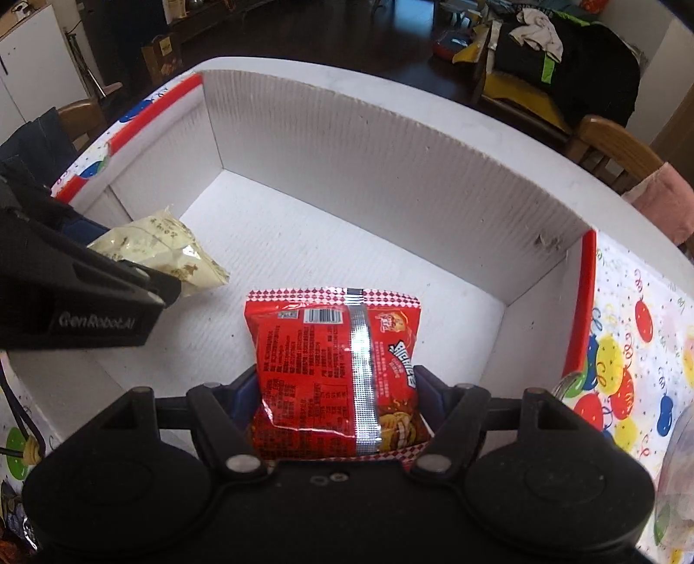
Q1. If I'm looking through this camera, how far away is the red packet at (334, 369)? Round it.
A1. Somewhere near 13 centimeters.

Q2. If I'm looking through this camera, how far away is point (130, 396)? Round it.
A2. Somewhere near 8 centimeters.

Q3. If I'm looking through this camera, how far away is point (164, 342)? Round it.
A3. Somewhere near 21 centimeters.

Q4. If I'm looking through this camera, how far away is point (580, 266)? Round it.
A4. Somewhere near 13 centimeters.

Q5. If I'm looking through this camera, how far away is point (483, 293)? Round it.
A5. Somewhere near 23 centimeters.

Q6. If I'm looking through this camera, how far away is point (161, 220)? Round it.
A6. Somewhere near 16 centimeters.

